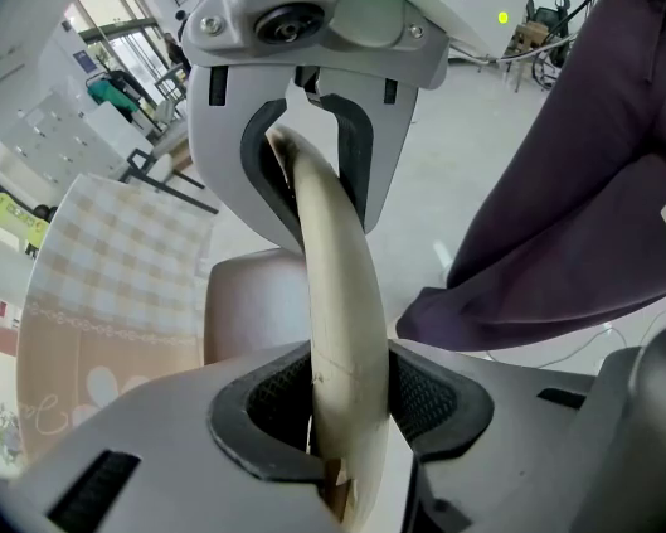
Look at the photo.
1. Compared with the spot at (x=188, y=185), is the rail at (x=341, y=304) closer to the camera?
yes
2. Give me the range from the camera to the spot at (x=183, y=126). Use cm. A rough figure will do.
190
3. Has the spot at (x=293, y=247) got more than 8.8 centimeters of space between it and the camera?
yes
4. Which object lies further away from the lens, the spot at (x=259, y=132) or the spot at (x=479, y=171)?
spot at (x=479, y=171)
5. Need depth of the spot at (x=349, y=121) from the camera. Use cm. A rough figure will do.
8
